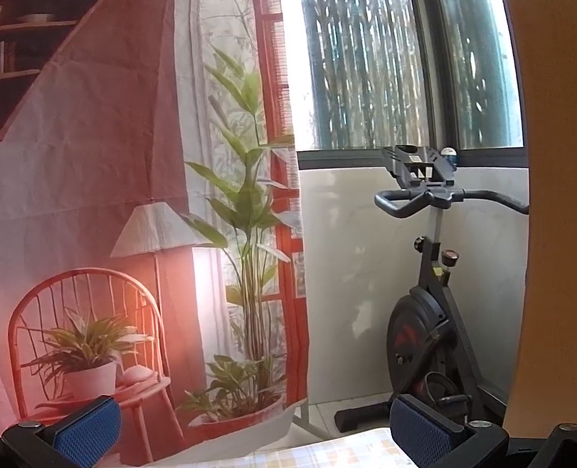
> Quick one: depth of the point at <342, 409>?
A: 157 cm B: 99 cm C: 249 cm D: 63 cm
A: 157 cm
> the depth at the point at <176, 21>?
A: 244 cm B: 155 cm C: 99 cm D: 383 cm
C: 99 cm
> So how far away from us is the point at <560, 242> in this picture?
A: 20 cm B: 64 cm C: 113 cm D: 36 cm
D: 36 cm
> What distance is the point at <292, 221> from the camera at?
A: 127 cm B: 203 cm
A: 127 cm
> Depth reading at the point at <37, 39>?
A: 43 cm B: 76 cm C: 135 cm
B: 76 cm
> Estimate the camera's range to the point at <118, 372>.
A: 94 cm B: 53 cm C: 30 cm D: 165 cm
A: 94 cm
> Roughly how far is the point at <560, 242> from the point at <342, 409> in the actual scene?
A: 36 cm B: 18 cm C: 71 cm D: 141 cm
D: 141 cm
